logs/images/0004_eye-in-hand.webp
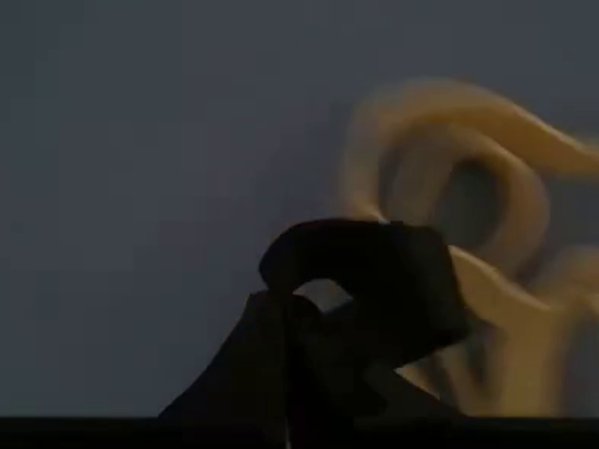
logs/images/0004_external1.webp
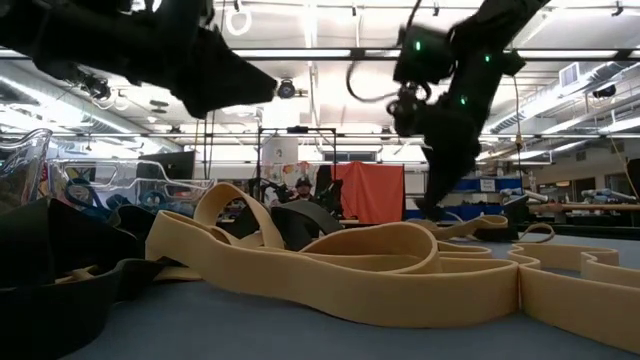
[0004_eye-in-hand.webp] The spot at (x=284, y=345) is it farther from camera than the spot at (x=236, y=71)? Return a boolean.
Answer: False
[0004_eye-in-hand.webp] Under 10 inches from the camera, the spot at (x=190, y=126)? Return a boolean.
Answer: True
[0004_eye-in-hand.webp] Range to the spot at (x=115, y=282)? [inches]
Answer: I'd say 5.9 inches.
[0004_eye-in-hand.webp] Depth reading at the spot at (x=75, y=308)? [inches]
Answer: Roughly 5.9 inches from the viewpoint.
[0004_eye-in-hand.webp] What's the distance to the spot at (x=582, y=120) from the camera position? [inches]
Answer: That's 6.2 inches.
